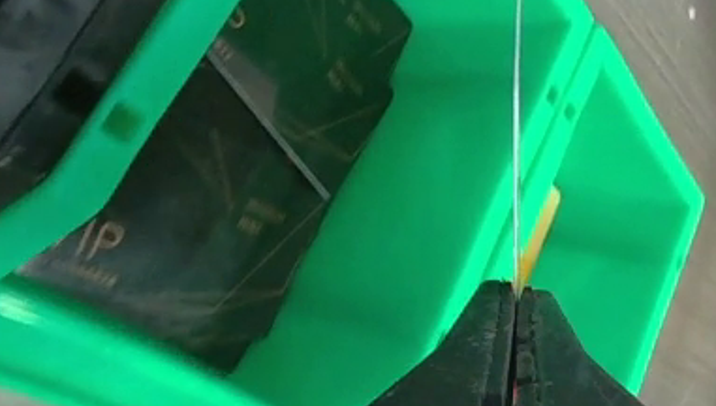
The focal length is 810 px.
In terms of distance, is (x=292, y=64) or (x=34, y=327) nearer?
(x=34, y=327)

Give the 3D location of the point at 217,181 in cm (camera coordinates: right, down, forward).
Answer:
(-4.0, -0.6, 25.4)

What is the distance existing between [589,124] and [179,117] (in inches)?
6.22

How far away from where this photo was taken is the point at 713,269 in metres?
0.536

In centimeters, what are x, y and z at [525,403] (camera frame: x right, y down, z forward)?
(1.9, 2.3, 9.2)

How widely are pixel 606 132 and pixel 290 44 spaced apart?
5.09 inches

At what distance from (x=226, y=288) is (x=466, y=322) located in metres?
0.145

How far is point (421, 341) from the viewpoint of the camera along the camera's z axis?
233mm

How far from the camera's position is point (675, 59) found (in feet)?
1.532

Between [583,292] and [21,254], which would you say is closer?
[21,254]

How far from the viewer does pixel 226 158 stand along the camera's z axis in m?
0.254

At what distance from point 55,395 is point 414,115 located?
0.141 meters

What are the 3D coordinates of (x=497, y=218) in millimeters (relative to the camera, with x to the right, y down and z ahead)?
(42, 5, 244)

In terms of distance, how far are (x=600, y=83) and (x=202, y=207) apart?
142mm

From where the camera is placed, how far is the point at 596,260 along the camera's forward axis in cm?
35.4

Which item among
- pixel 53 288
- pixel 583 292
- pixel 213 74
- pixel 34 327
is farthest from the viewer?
pixel 583 292

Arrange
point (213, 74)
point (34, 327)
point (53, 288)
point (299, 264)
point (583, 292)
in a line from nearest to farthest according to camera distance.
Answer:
point (34, 327) < point (53, 288) < point (213, 74) < point (299, 264) < point (583, 292)

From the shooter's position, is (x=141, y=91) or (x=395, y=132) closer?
(x=141, y=91)

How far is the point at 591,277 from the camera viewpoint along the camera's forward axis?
351 mm

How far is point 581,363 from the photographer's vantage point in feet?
0.341

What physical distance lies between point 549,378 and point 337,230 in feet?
0.604

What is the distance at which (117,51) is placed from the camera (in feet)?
0.537

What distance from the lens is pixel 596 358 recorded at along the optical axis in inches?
12.98
